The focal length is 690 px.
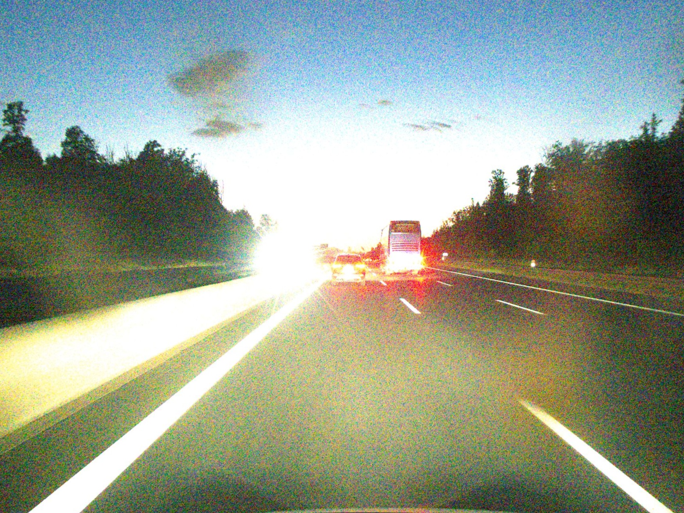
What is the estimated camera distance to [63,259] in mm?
59855

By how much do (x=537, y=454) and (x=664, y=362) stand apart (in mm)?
5659

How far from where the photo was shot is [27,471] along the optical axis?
485cm

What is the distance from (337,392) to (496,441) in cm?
253

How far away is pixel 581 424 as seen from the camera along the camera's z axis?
6.24m

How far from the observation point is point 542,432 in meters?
6.00

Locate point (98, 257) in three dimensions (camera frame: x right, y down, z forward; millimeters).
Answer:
(-23676, 94, 67848)

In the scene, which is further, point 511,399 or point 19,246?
point 19,246

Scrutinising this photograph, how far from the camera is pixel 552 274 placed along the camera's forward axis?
44535 mm

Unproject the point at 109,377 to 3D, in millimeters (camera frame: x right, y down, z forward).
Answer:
(-2761, 1369, 8293)

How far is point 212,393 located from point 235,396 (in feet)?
1.42

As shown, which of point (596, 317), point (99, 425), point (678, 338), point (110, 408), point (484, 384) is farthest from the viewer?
point (596, 317)

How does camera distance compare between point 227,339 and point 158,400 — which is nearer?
point 158,400

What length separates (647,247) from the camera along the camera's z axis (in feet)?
142

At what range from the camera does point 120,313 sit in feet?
30.7

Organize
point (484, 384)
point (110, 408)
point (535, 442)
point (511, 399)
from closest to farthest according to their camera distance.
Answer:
1. point (535, 442)
2. point (110, 408)
3. point (511, 399)
4. point (484, 384)

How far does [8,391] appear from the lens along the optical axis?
6.15 m

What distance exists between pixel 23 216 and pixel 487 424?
228 ft

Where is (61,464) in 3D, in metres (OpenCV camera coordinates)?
(-2.00, 1.42, 5.00)

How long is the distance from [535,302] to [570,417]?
17237 millimetres

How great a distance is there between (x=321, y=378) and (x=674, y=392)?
4143mm

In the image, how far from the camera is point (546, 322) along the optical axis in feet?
52.5

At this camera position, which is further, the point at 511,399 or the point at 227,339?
the point at 227,339
